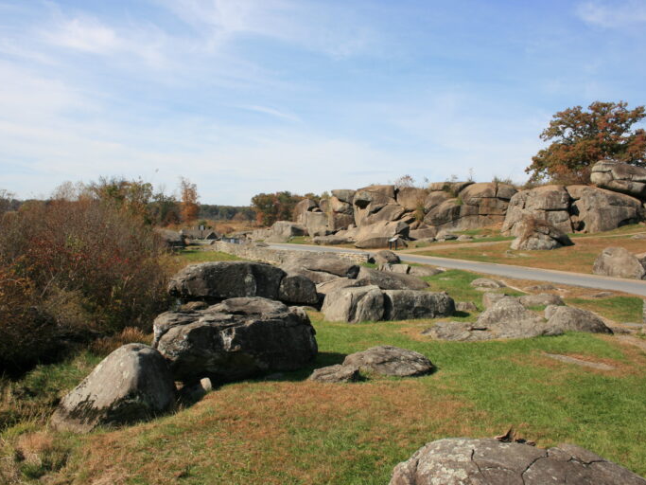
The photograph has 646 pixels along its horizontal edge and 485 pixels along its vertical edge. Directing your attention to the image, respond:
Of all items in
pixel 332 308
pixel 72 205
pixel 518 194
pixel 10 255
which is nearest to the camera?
pixel 10 255

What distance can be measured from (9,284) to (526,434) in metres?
10.5

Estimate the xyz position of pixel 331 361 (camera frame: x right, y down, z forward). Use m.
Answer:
(0.19, 2.78, 10.84)

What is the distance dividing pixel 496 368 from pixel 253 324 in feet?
17.4

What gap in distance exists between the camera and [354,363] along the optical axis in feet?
33.3

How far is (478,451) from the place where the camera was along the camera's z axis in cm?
400

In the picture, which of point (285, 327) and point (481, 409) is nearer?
point (481, 409)

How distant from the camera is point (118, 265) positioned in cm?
1388

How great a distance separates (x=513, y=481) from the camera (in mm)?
3674

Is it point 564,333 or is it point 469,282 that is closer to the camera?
point 564,333

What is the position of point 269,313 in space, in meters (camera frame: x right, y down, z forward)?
(-1.22, 1.59, 10.42)

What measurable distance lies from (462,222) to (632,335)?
35344 millimetres

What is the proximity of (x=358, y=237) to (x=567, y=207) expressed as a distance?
18387 mm

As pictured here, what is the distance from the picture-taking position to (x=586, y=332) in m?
13.0

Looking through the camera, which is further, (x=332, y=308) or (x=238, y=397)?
(x=332, y=308)

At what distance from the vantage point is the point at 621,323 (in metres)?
14.6

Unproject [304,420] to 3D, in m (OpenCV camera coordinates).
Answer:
(-0.30, 2.75, 7.17)

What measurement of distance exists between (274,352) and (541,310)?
10950 millimetres

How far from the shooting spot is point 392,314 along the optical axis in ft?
51.8

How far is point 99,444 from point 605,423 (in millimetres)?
7609

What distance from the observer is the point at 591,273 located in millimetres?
24987

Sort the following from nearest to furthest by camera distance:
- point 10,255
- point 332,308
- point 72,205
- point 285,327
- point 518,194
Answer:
point 285,327
point 10,255
point 332,308
point 72,205
point 518,194

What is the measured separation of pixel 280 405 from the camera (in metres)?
7.75
